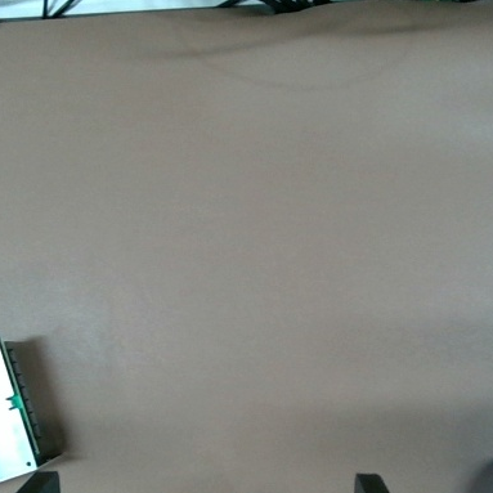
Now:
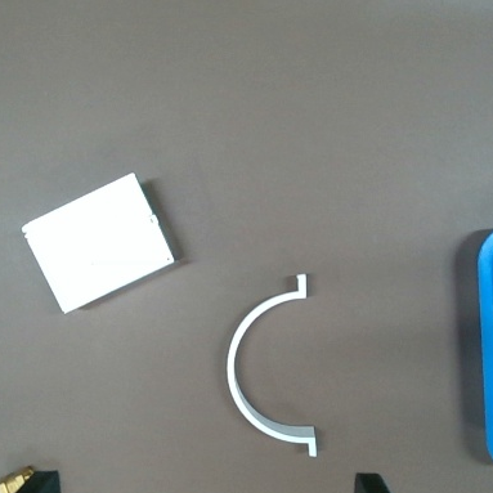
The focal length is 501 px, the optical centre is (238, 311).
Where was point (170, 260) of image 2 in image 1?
[31, 465]
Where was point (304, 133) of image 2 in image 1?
[252, 291]
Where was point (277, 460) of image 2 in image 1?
out of view
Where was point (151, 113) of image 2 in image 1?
[45, 247]
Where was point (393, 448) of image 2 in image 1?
out of view
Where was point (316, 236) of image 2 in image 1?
[259, 440]
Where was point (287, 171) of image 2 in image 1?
[225, 343]
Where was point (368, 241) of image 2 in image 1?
[337, 455]
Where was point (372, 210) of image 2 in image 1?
[345, 410]
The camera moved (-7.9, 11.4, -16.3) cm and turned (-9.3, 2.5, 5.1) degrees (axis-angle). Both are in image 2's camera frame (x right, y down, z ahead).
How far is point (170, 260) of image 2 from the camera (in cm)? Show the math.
Same point in image 1: (31, 465)
Lens distortion: small
With the camera's turn undone = (31, 465) rotated by (9.3, -2.5, -5.1) degrees = (24, 400)
Shift in x = 24 - 170 = -146 px
Pixels from centre = 24 - 238 = -214 px
Depth = (focal length * move right - pixels from centre * move ahead) / shift = (501 * (-7.9) - (-214) * (-16.3)) / (-146) = (-3957.9 - 3488.2) / (-146) = -7446.1 / (-146) = 51.0 cm
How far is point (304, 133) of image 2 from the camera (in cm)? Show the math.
Same point in image 1: (252, 291)
Lens distortion: small
With the camera's turn undone = (252, 291) rotated by (9.3, -2.5, -5.1) degrees = (225, 208)
Shift in x = 225 - 304 = -79 px
Pixels from centre = 225 - 238 = -13 px
Depth = (focal length * move right - pixels from centre * move ahead) / shift = (501 * (-7.9) - (-13) * (-16.3)) / (-79) = (-3957.9 - 211.9) / (-79) = -4169.8 / (-79) = 52.8 cm
